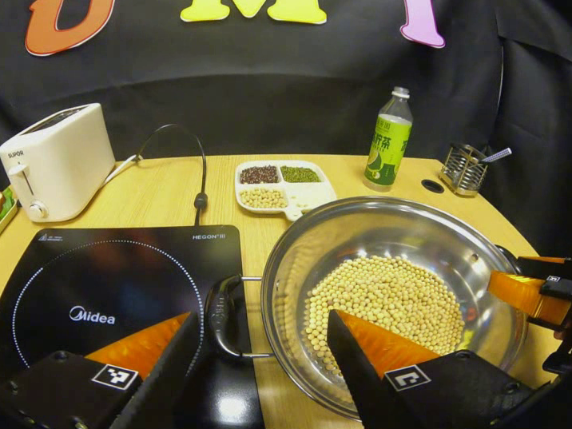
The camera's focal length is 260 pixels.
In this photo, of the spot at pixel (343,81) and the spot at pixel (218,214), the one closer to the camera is the spot at pixel (218,214).
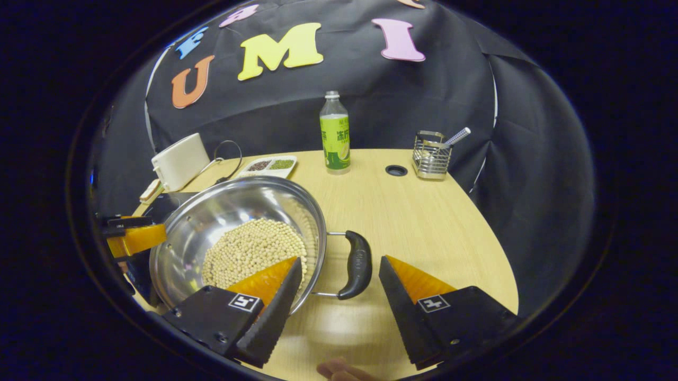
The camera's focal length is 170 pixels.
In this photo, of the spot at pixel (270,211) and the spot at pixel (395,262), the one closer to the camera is the spot at pixel (395,262).
